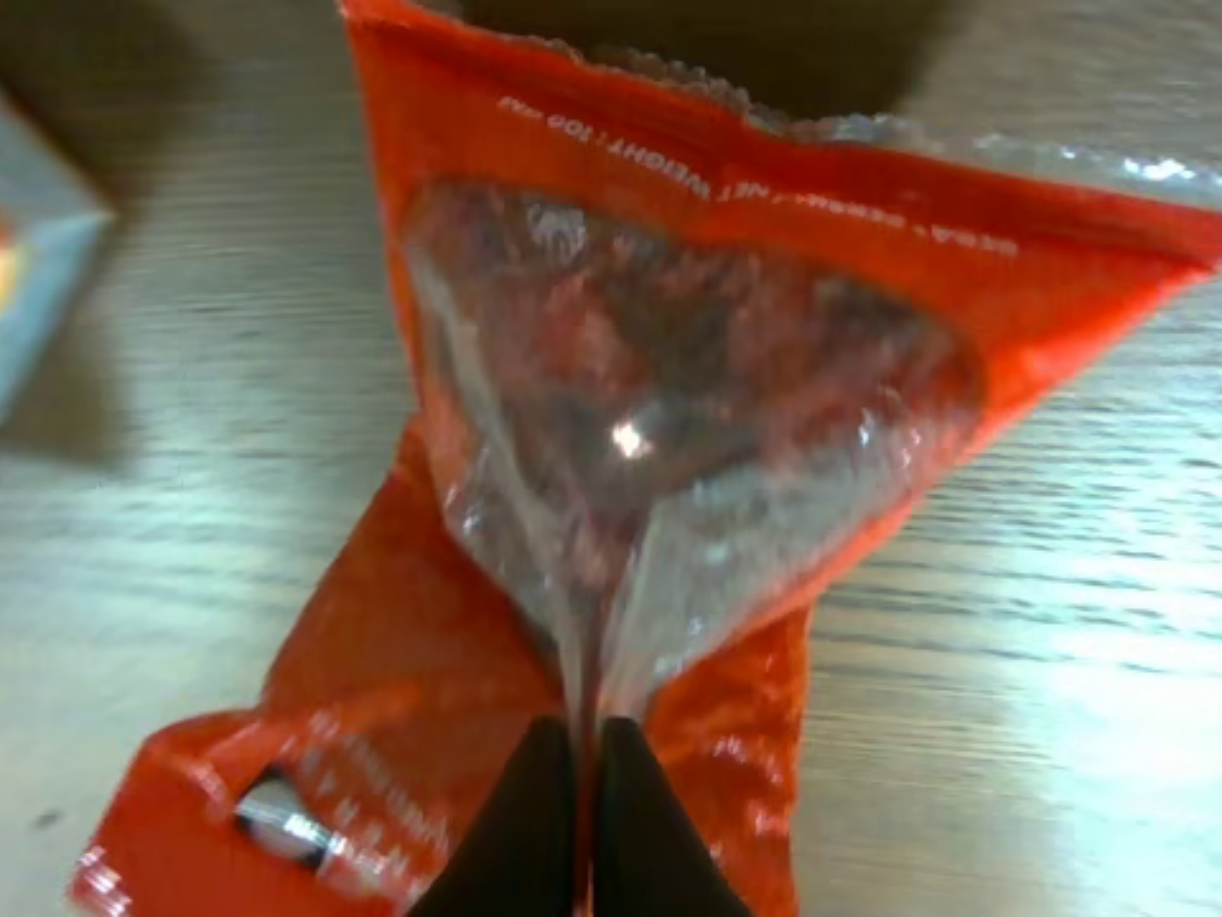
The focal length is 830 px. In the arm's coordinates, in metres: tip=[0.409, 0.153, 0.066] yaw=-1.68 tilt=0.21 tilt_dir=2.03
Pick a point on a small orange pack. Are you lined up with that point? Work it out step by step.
Small orange pack: at (742, 309)
Where the gripper would land: (650, 436)
Gap right in the picture ~ 0.014 m
Gap up in the picture ~ 0.036 m
Picture right, in the arm's axes = (cos(yaw), sin(yaw)) = (cos(-1.68), sin(-1.68)) = (-0.109, -0.994)
Picture up, in the arm's axes = (-sin(yaw), cos(yaw)) = (0.994, -0.109)
Move = gap right * picture right + gap up * picture up = 0.014 * (-0.109, -0.994) + 0.036 * (0.994, -0.109) = (0.034, -0.018) m
Target = tip + move = (0.409, 0.153) + (0.034, -0.018) = (0.443, 0.135) m
Distance to move = sqrt(0.034**2 + (-0.018)**2) = 0.038 m
Lined up (within 0.02 m)? 0.038 >= 0.02, so no
